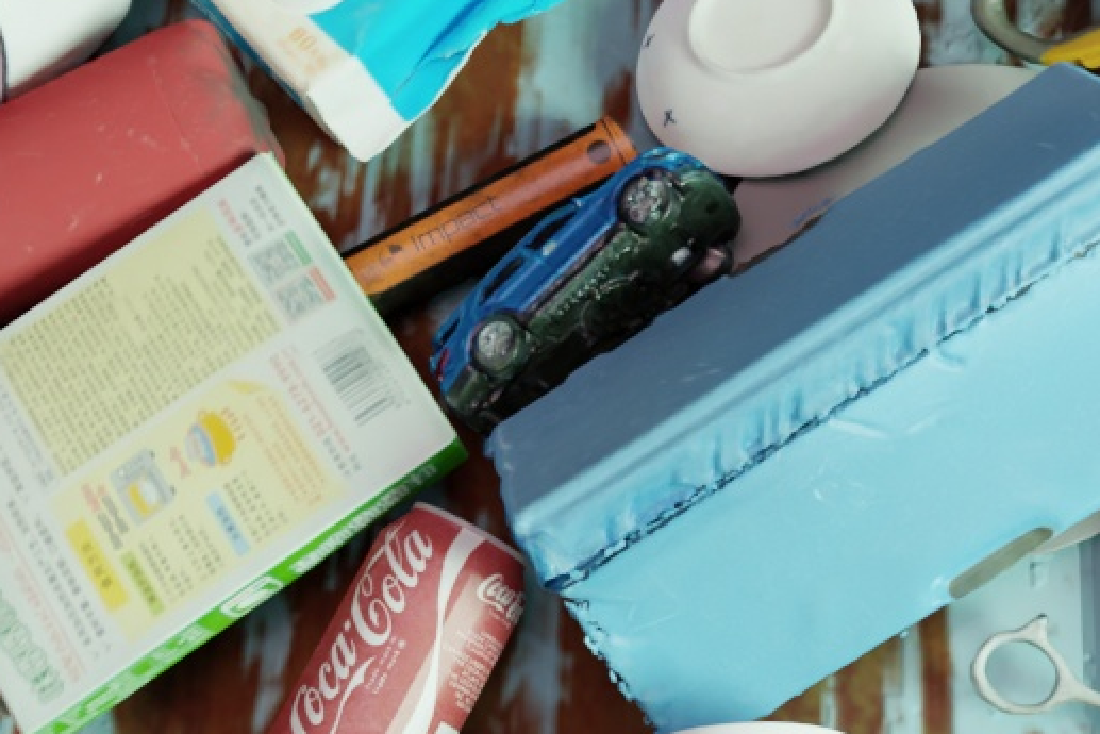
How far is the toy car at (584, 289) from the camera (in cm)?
66.1
